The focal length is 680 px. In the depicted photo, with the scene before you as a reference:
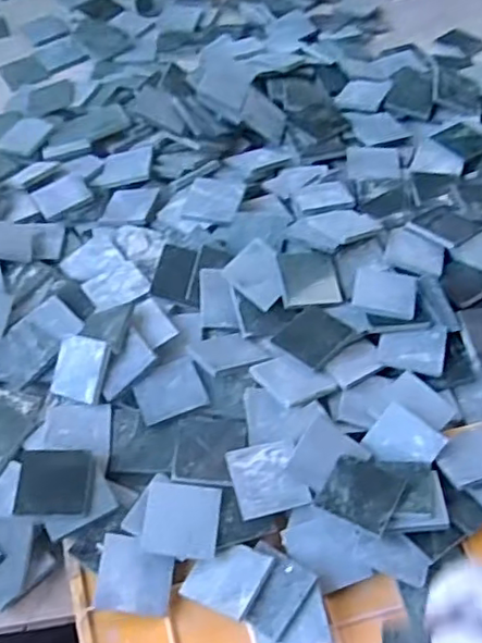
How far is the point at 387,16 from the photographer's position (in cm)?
92.4

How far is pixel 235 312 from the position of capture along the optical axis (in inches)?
21.88

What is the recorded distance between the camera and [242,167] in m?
0.689

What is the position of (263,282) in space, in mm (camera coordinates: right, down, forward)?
(18, -30, 560)

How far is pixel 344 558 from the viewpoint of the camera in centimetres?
43.7

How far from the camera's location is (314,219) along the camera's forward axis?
607 mm

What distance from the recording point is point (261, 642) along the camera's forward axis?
0.409 metres

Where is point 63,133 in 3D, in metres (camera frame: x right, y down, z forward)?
(-0.189, -0.196, 0.753)

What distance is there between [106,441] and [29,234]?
0.252 meters

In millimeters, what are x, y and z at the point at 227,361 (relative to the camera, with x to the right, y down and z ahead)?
(-10, 32, 513)

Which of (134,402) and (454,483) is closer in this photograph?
(454,483)

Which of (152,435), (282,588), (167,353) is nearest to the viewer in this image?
(282,588)

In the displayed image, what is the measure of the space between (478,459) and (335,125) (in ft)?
1.302

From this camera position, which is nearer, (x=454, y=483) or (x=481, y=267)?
(x=454, y=483)

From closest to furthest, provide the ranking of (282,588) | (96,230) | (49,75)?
(282,588) → (96,230) → (49,75)

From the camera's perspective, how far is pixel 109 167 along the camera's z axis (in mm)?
710

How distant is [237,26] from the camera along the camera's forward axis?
0.890m

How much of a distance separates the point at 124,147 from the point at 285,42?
0.251 m

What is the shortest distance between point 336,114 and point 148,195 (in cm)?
21.3

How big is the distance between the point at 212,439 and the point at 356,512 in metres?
0.116

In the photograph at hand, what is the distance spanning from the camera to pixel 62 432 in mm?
504

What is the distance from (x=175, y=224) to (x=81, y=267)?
9.5 cm

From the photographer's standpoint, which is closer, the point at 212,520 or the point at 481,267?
the point at 212,520
